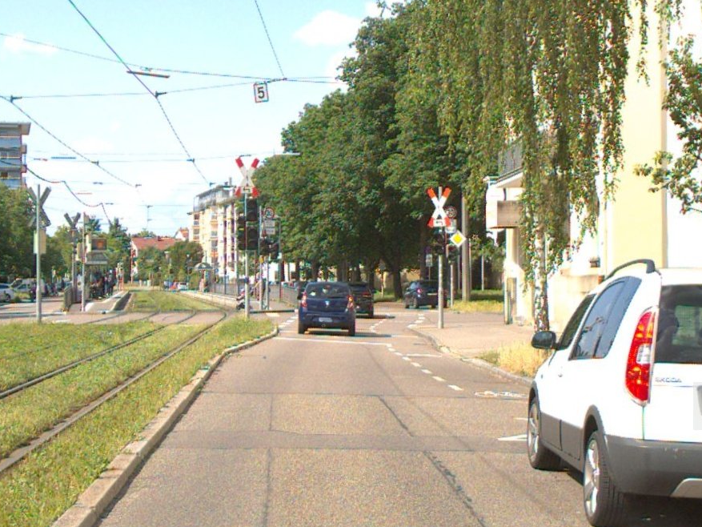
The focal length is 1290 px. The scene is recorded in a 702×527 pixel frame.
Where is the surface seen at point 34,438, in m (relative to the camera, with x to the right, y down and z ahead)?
(-3.09, 1.62, 12.46)

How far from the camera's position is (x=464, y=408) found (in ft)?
52.6

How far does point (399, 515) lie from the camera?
28.0 ft

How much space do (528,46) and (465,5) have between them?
2.20 meters

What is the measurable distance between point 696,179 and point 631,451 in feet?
80.5

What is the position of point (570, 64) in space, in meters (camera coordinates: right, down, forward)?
(3.30, -2.85, 19.58)

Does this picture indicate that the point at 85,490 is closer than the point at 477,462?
Yes

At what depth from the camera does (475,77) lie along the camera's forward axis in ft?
72.9

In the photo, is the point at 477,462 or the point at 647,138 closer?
the point at 477,462

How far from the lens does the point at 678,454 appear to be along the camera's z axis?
7691mm

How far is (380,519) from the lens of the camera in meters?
8.49

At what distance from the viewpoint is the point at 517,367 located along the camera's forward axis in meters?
22.4

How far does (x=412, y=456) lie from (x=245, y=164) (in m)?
32.0

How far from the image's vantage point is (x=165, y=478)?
989 centimetres

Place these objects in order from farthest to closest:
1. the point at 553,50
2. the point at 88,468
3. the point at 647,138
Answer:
the point at 647,138
the point at 553,50
the point at 88,468

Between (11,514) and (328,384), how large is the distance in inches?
443

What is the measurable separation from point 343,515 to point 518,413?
291 inches

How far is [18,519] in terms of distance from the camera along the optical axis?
8.01 m

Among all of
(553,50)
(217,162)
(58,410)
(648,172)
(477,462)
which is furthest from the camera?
(217,162)

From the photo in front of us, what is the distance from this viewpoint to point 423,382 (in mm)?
20327

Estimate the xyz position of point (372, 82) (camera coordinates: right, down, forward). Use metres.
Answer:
(1.18, -9.53, 71.82)

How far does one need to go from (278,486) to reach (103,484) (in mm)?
1341
